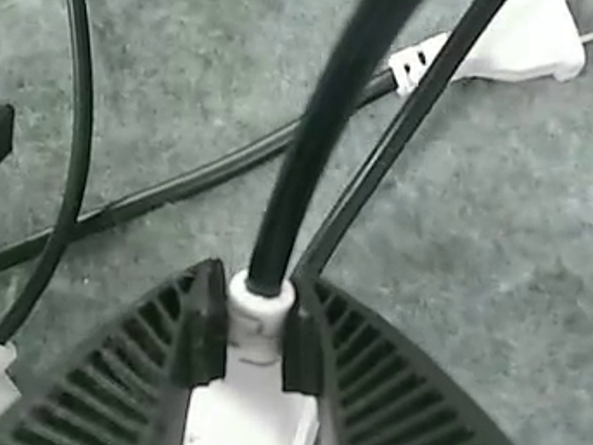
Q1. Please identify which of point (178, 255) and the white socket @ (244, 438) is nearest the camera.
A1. the white socket @ (244, 438)

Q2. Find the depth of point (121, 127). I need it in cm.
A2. roughly 18.6 centimetres

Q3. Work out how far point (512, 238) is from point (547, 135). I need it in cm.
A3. roughly 2.4 centimetres

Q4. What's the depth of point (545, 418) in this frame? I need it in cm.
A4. roughly 16.2 centimetres

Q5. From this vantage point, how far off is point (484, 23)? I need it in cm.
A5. roughly 16.2 centimetres

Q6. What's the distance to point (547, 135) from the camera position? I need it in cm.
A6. roughly 16.9 centimetres

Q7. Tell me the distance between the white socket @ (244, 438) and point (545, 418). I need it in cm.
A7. roughly 6.6 centimetres

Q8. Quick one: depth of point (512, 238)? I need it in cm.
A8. roughly 16.7 centimetres

